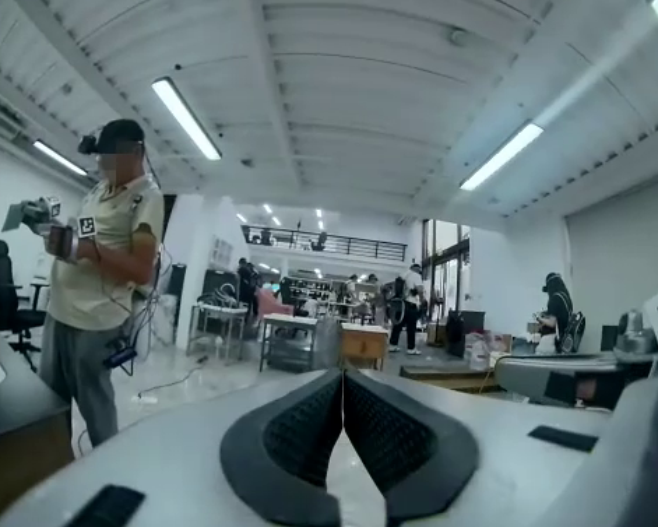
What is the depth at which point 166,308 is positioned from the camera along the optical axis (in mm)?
2693

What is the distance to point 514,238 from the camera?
297.9 cm

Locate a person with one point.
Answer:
(104, 288)

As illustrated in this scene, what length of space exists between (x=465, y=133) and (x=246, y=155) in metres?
2.68

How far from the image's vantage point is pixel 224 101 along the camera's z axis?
5.613ft

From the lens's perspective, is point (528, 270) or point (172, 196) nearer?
point (528, 270)

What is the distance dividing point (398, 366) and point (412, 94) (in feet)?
10.97

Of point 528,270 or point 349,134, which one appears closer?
point 349,134

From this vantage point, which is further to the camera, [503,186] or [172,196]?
[172,196]

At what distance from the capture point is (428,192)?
279.8 centimetres

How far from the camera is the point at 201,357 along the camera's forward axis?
2.57m

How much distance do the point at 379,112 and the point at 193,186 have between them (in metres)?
3.19

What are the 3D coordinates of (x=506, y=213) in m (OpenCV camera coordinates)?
(3.183, -0.924, 3.037)

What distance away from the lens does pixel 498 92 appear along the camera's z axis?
1.15m

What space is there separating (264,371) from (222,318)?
927mm

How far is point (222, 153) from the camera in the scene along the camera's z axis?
258.4cm

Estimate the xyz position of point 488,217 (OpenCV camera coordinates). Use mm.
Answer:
(2876, -851, 3202)

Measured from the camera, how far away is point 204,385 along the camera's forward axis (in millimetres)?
1847
